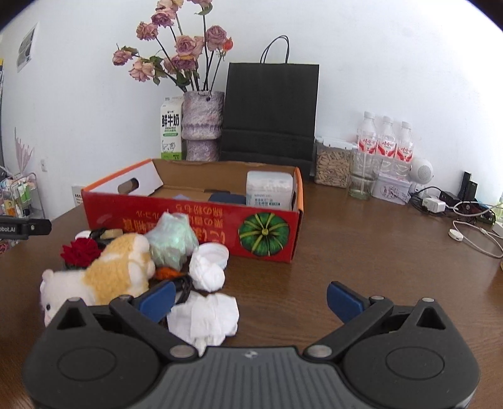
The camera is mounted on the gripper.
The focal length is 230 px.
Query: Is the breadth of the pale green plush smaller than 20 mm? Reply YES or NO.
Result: NO
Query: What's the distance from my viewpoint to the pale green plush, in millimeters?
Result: 228
